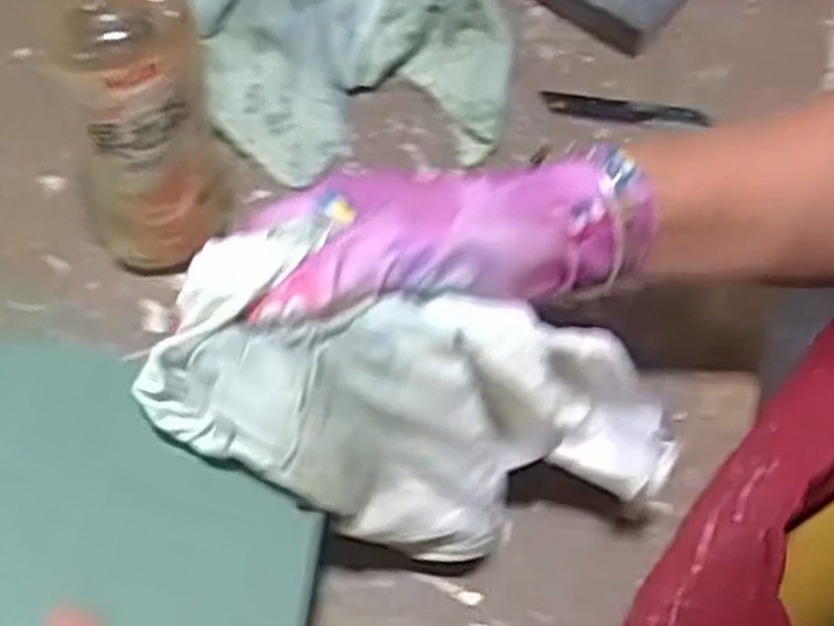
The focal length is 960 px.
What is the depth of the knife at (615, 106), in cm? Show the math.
Edges: (543, 102), (710, 122)
True size across the line of sight: about 9.7 cm
Size in the image = sqrt((710 - 543)^2 + (122 - 102)^2) = 168 px
Distance from the camera = focal length * true size / size in the image = 960 * 9.7 / 168 = 55.4 cm
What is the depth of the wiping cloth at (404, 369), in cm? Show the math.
Edges: (180, 288), (665, 485)
True size across the line of sight: about 20.3 cm
Size in the image = sqrt((665 - 180)^2 + (485 - 288)^2) = 523 px
Distance from the camera = focal length * true size / size in the image = 960 * 20.3 / 523 = 37.3 cm
